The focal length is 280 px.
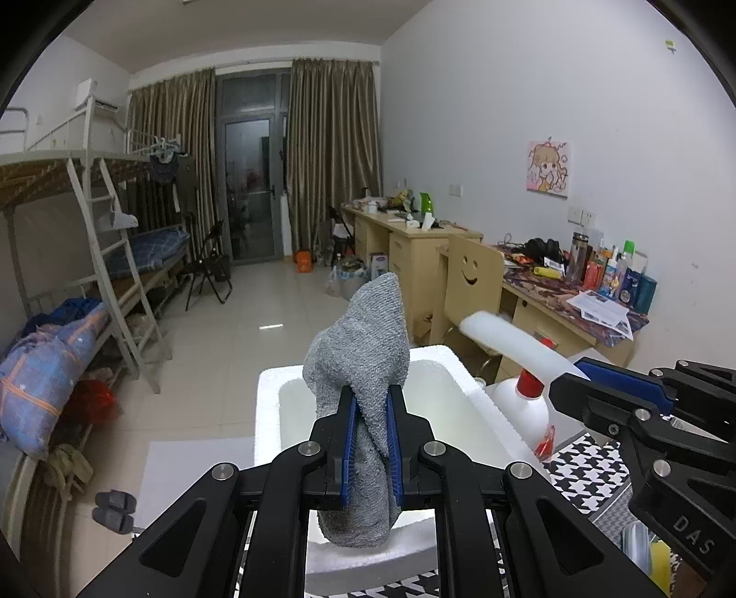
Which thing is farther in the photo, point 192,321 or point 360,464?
point 192,321

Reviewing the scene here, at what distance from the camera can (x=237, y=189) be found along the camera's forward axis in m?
3.02

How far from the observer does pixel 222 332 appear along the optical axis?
1.97m

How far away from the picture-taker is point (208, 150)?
99.04 inches

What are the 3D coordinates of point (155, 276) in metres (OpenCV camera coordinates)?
(-1.862, -0.383, 1.922)

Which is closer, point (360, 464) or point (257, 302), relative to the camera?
point (360, 464)

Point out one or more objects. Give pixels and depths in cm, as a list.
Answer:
- white foam box (272,396): 20.6 cm
- grey sock (361,368): 11.0 cm

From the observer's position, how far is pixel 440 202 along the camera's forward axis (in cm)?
222.0

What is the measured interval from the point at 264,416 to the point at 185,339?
2162mm

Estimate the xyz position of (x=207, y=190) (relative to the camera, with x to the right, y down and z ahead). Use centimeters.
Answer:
(-194.5, -155.3, 271.6)

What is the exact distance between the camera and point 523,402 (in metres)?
0.22

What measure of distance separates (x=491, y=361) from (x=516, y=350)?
1.15 meters

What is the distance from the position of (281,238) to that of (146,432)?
2905 millimetres

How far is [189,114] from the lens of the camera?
2.17 meters

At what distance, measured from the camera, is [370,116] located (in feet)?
9.54

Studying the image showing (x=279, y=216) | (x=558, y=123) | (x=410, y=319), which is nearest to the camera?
(x=558, y=123)

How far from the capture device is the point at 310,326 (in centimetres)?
209.7

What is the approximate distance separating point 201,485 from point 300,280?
298.3cm
